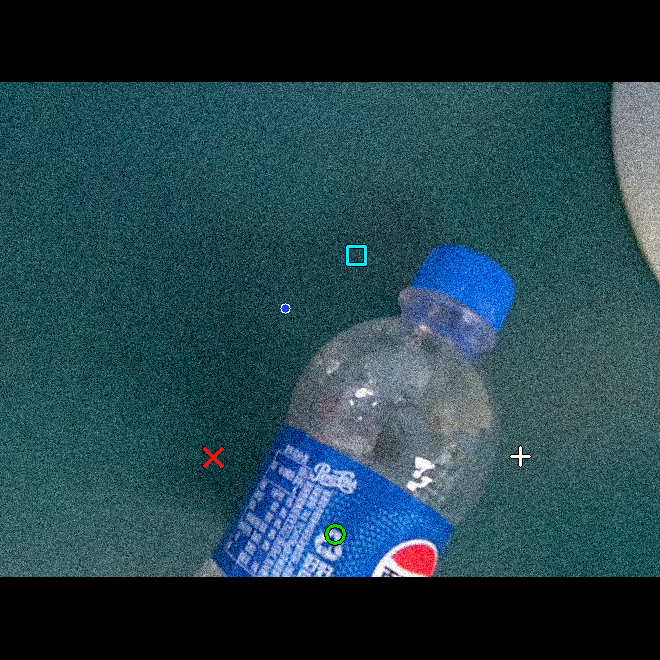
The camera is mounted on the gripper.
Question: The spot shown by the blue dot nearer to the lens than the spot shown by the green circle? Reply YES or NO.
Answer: NO

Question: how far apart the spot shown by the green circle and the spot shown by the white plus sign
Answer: 99 mm

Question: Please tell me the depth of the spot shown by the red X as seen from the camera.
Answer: 198 mm

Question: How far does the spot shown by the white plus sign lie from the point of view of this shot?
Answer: 221 mm

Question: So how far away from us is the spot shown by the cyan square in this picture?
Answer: 218 mm

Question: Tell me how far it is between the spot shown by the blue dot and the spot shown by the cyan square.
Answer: 33 mm

